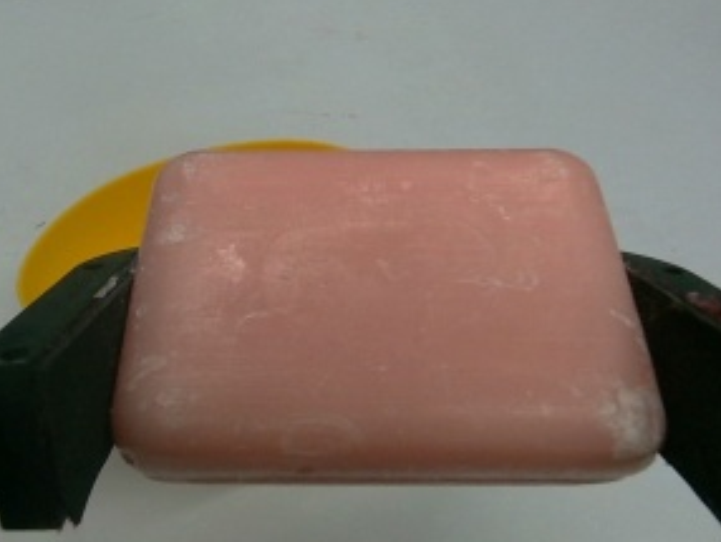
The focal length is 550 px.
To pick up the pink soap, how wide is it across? 5.0 cm
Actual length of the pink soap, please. 7.2 cm
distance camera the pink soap 7.4 cm
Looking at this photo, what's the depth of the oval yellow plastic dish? 18.6 cm
